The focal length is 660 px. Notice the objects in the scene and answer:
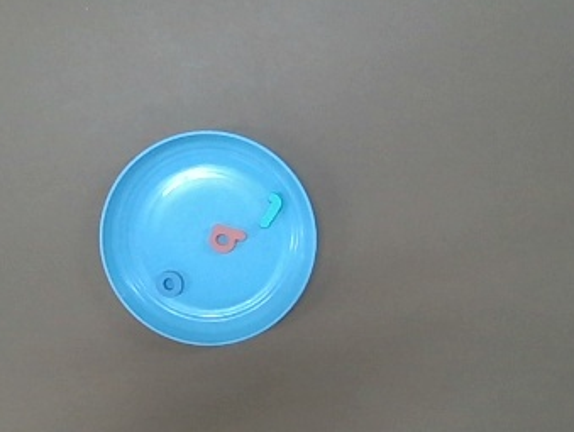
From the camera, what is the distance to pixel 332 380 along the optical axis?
0.640 metres

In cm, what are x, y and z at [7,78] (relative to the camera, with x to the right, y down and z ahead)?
(-26.0, -12.8, 59.0)

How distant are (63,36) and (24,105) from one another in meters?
0.074

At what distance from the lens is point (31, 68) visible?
591mm

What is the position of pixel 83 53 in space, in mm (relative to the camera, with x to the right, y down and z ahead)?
(-188, -150, 593)

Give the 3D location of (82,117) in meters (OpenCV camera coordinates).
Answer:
(-0.191, -0.092, 0.599)

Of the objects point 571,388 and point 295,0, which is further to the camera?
point 571,388

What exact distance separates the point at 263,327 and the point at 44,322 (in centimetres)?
21.3

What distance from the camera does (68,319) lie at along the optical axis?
0.617m

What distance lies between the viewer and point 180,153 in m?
0.595

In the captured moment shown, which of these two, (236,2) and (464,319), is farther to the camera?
(464,319)

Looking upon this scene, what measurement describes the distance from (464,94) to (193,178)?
0.852 feet

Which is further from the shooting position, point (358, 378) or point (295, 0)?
point (358, 378)

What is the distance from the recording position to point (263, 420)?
64.0 cm

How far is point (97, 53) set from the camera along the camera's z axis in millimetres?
594

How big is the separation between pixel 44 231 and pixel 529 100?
467mm

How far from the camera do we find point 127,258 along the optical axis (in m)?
0.601

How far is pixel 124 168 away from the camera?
0.607 m

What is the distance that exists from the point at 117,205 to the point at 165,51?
148 millimetres

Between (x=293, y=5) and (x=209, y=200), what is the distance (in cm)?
19.2

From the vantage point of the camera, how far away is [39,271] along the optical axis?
610mm
